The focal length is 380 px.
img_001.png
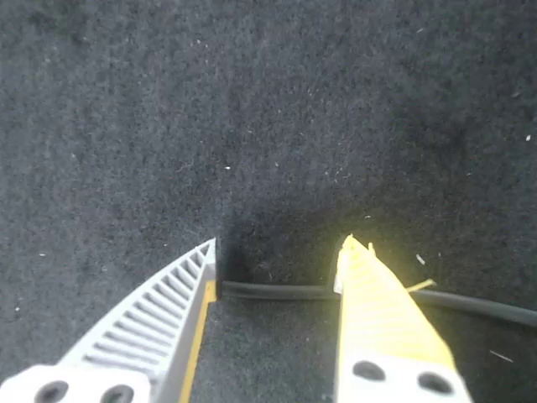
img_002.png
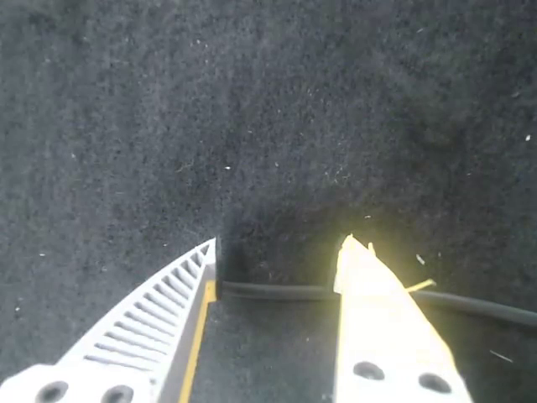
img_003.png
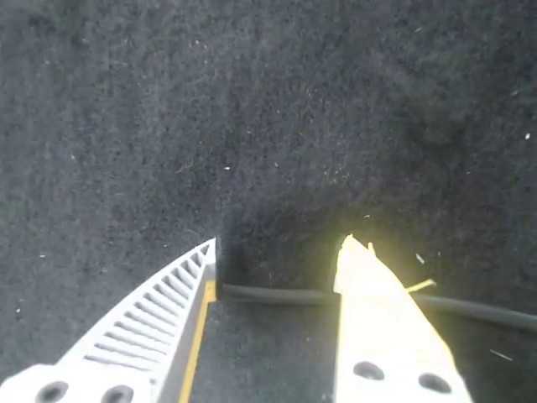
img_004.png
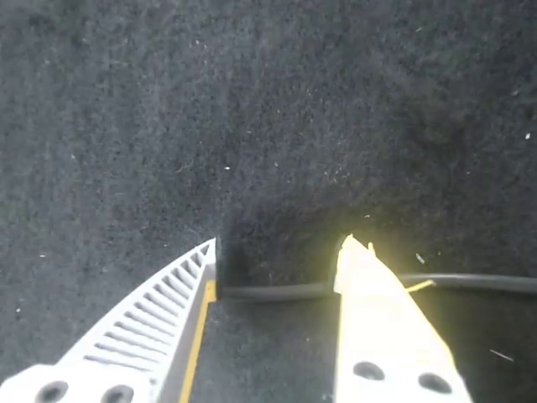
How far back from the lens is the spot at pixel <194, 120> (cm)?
12.6 centimeters.
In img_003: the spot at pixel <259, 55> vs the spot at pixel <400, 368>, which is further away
The spot at pixel <259, 55> lies farther out.
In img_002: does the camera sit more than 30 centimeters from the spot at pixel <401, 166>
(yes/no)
no
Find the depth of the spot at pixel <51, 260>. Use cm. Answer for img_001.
The depth is 13.3 centimeters.
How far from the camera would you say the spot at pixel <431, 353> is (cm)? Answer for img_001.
7.6 centimeters or so.
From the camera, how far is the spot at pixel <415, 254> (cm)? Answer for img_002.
It's 12.1 centimeters away.
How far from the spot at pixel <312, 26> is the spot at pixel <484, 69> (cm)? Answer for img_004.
That's roughly 5.4 centimeters.
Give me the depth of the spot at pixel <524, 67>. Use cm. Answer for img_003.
The spot at pixel <524, 67> sits about 11.5 centimeters away.
